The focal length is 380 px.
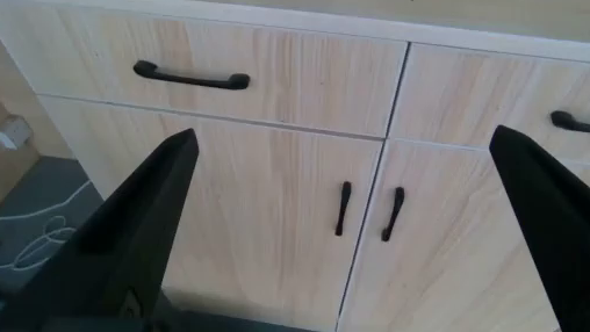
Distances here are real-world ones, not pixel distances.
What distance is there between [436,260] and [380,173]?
275mm

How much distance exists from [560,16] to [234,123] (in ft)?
1.236

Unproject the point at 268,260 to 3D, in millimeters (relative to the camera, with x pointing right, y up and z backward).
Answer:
(-52, -196, -797)

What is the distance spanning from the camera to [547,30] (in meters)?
0.347

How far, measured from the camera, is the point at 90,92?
47.9cm

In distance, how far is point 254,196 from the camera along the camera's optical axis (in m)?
0.607

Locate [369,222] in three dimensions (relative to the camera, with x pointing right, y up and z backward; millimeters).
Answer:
(122, -92, -614)

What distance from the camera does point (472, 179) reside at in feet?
1.654

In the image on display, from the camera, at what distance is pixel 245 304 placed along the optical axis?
3.491 feet

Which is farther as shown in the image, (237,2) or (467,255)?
(467,255)

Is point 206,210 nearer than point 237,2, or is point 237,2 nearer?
point 237,2

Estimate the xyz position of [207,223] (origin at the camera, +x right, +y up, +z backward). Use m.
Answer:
(-0.160, -0.106, -0.717)

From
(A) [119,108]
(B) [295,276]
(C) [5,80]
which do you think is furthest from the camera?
(C) [5,80]

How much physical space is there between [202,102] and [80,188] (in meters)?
1.090

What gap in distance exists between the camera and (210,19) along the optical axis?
1.209ft

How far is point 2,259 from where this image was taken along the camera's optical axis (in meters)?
1.237

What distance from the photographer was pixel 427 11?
1.183 feet

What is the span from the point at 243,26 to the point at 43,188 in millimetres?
1290

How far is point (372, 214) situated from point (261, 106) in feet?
0.860

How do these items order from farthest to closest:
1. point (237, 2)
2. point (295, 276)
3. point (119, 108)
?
point (295, 276) → point (119, 108) → point (237, 2)

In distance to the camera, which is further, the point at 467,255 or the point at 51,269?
the point at 467,255

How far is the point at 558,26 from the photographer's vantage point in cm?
35.3

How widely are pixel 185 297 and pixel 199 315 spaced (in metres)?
0.105
